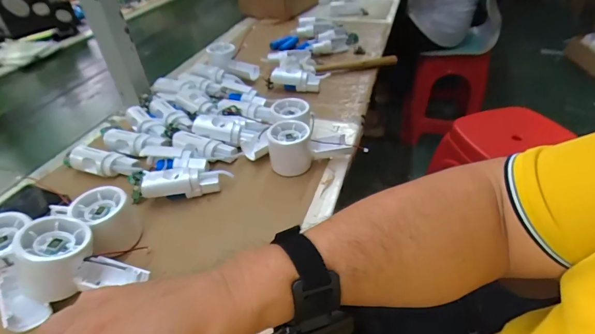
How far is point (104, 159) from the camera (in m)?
0.461
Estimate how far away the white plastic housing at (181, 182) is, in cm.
43.5
